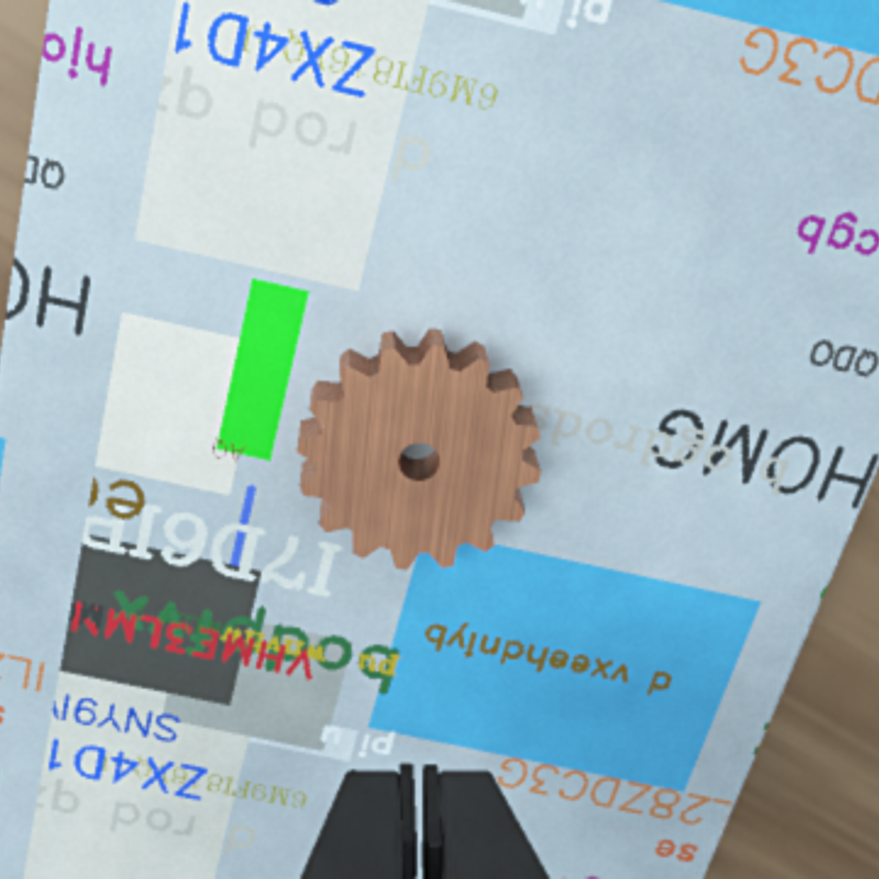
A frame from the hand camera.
fingertips—the book located at [535, 216] distance? 8.1 cm.
From the end effector's own viewpoint, up or down to point at the gear located at [401, 416]? Up.
Please tell me the depth of the gear located at [401, 416] as seen from the camera. 18.5 cm.
